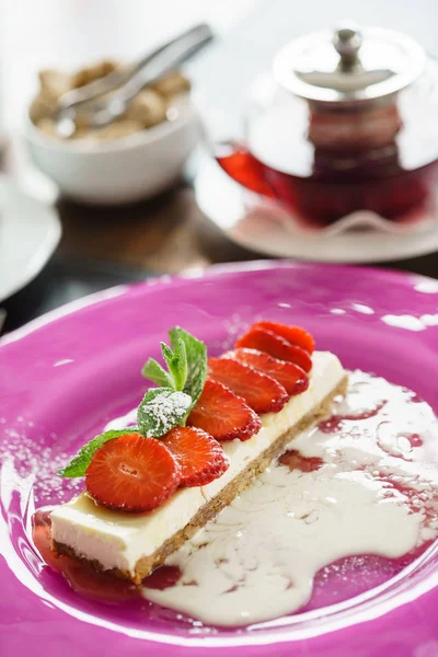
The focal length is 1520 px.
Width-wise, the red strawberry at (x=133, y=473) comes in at 3.0 centimeters.
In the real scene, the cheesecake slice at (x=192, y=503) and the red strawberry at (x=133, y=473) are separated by 2.6 centimeters, point to point.
